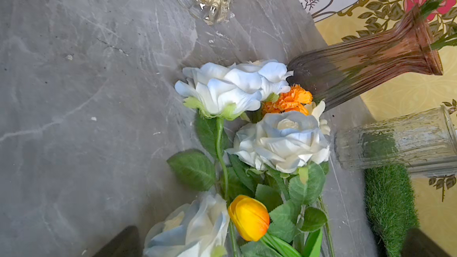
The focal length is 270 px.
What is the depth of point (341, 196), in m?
0.49
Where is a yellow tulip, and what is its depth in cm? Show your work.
Pixel: (248, 213)
Edges: (238, 196), (262, 237)
Span in pixels = √((262 − 238)² + (237 − 196)²) = 48 px
Actual span ≈ 4.4 cm
Depth = focal length × actual span ÷ span in pixels = 270 × 4.4 ÷ 48 = 24.8 cm
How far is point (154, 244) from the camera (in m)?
0.20
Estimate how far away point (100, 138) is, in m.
0.22
